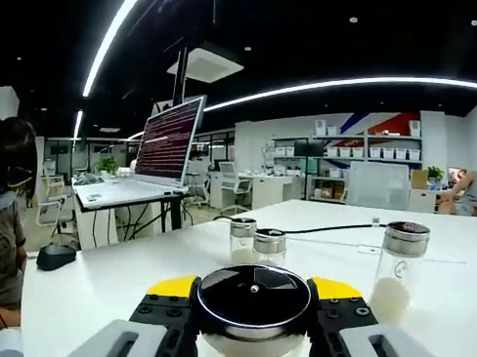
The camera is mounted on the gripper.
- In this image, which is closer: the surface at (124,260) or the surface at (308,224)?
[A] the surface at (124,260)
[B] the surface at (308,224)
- [A]
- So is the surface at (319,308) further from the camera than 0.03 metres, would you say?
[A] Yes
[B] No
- [A]
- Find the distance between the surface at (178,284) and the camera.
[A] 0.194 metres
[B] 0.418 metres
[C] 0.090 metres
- [C]
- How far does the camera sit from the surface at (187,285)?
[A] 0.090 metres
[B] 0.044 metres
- [A]
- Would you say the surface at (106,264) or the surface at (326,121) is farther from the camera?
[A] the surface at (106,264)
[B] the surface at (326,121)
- [B]
